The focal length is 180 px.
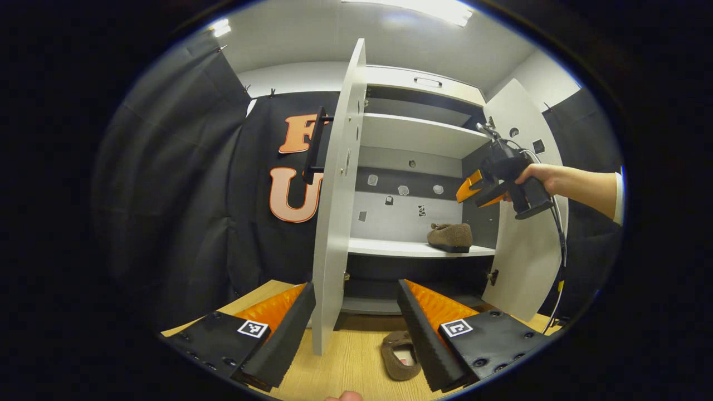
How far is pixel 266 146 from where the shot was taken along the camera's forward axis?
3.384 feet

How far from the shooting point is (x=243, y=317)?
7.1 centimetres

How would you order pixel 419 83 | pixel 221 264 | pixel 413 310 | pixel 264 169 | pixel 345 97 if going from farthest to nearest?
pixel 264 169 > pixel 221 264 > pixel 419 83 > pixel 345 97 > pixel 413 310

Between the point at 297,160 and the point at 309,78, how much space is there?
3.141ft

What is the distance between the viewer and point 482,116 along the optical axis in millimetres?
544

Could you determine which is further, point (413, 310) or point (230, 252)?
point (230, 252)

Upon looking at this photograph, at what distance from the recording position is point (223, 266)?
78.0cm

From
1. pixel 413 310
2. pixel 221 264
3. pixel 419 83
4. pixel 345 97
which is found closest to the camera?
pixel 413 310

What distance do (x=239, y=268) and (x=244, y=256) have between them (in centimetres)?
10.0

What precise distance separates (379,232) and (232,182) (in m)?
0.90

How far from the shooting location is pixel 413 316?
9.0 centimetres

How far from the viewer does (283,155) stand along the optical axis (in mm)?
1019

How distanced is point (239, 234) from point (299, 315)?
1049mm

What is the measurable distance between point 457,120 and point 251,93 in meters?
1.65

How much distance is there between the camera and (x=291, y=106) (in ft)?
3.52

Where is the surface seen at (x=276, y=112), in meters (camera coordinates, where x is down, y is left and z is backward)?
(-0.748, 0.586, -1.066)

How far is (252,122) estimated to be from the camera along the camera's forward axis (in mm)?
988

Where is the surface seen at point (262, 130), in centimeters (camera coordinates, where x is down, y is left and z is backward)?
(-56.5, 64.6, -102.7)

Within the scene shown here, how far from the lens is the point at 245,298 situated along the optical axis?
1.716 ft

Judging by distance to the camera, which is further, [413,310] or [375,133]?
[375,133]

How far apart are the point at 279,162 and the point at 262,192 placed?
0.785 feet

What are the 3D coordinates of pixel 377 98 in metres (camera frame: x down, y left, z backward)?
(-0.522, -0.098, -0.662)
